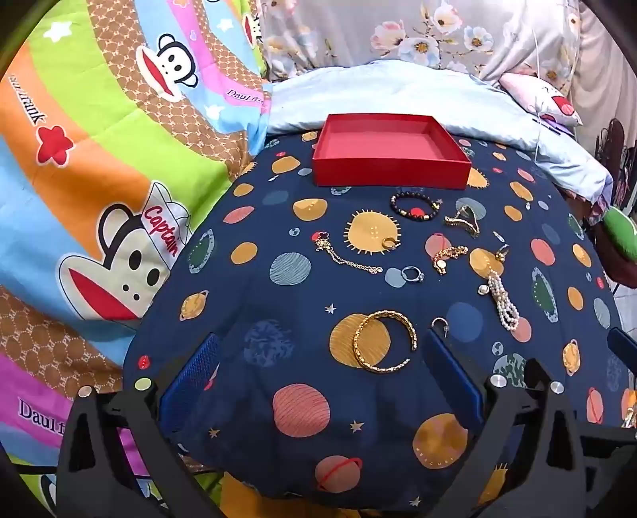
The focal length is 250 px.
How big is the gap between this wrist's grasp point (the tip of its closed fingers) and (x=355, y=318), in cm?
10.0

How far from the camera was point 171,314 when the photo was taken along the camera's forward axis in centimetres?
24.6

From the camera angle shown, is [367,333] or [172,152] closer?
[367,333]

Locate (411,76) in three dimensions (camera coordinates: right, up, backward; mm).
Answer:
(426, 836, -833)

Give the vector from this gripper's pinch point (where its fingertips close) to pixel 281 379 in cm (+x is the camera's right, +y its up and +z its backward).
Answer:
(-3.2, -6.9, -6.0)

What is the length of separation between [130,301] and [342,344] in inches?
10.58

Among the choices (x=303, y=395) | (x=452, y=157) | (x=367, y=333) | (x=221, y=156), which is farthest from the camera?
(x=221, y=156)

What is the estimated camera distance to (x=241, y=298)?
25.1 cm

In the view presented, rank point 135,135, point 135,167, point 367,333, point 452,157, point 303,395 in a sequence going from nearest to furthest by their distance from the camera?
point 303,395 → point 367,333 → point 135,167 → point 135,135 → point 452,157

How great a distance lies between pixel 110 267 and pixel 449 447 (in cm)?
40.6

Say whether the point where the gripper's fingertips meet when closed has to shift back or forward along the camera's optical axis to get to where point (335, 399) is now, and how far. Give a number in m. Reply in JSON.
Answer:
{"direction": "forward", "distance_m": 0.045}

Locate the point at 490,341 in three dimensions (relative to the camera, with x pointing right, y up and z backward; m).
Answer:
(0.165, -0.080, -0.183)

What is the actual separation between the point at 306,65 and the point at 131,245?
1253 mm

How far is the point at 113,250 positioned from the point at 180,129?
0.269 metres

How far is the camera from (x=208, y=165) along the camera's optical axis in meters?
0.378

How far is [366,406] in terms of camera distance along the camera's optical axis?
16.9cm

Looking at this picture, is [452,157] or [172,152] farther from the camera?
[452,157]

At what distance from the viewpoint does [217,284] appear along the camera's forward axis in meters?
0.267

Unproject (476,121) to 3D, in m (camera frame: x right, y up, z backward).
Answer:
(0.416, 0.361, -0.470)

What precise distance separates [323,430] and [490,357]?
16.3 cm

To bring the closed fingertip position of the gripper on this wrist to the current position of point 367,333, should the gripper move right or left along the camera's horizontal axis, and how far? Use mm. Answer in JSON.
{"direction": "right", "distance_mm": 45}

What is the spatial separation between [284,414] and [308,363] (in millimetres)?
51

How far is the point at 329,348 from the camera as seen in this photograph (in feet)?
0.680

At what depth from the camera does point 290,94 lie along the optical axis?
711 mm

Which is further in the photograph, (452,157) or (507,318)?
(452,157)

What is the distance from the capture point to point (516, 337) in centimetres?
17.7

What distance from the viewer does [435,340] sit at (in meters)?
0.095
